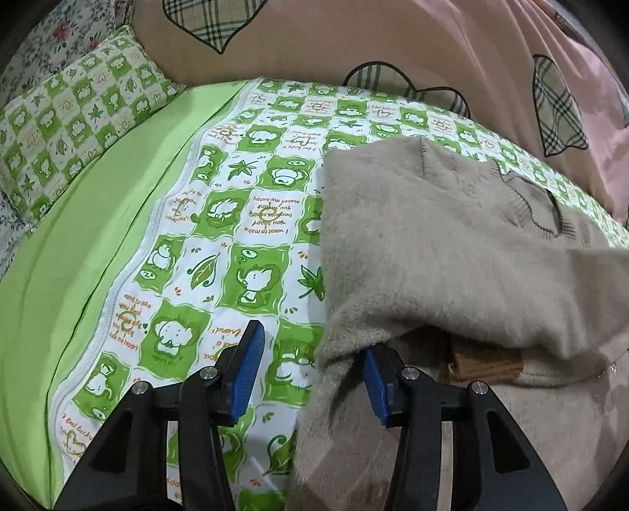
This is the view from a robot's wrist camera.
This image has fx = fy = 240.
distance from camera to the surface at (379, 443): 0.094 m
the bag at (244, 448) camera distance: Not in the image
